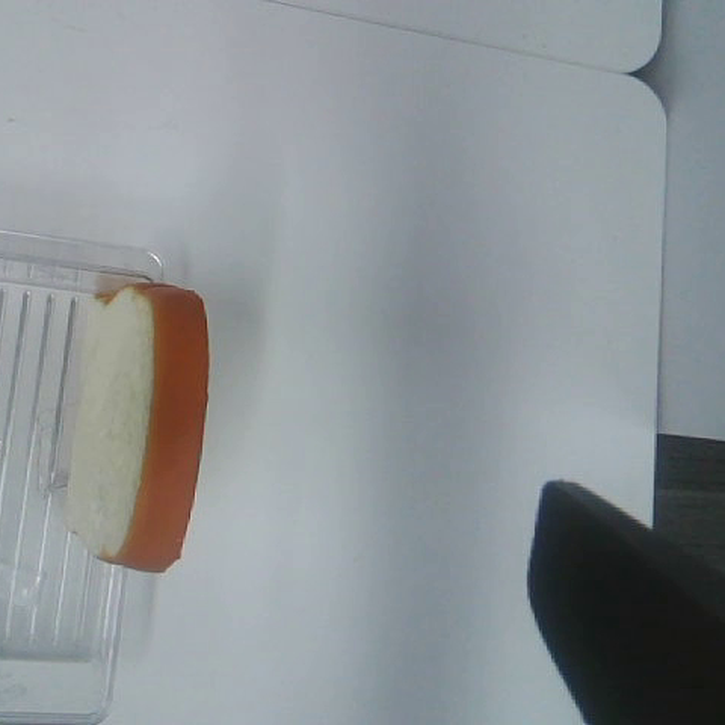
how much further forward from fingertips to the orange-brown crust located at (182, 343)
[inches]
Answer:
I'd say 4.9 inches.
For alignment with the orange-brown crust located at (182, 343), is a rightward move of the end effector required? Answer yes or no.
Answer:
no
